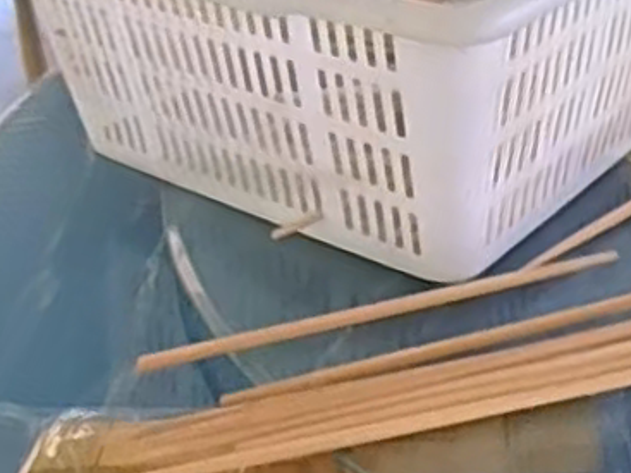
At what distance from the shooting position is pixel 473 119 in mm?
494

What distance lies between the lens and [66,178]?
2.458ft

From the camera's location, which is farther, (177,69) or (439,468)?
(177,69)

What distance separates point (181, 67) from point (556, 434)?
0.954 feet

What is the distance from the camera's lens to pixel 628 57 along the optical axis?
58.5 cm

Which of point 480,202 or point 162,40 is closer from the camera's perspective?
point 480,202

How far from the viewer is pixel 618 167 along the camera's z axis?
64.2 cm

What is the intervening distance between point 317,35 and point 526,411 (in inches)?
7.96

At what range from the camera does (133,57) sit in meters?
0.617

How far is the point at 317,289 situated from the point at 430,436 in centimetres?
14.7

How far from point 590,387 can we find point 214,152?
0.266 m

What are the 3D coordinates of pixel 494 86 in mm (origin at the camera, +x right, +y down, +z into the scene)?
(84, -70, 486)

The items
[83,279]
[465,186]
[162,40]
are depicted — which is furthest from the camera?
[83,279]

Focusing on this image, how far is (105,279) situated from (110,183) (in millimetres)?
112

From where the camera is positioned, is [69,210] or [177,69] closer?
[177,69]

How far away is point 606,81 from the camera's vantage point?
576 mm

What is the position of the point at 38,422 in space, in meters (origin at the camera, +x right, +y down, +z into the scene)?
(-0.133, 0.090, 0.532)

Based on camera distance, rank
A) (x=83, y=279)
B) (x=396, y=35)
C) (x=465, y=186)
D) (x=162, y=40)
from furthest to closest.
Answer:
(x=83, y=279), (x=162, y=40), (x=465, y=186), (x=396, y=35)

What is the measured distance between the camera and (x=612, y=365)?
0.481 meters

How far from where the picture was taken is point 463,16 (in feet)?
1.430

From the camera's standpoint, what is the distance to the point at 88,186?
0.744m

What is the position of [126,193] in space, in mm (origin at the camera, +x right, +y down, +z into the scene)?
(-128, -30, 739)

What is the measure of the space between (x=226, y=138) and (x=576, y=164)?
201mm
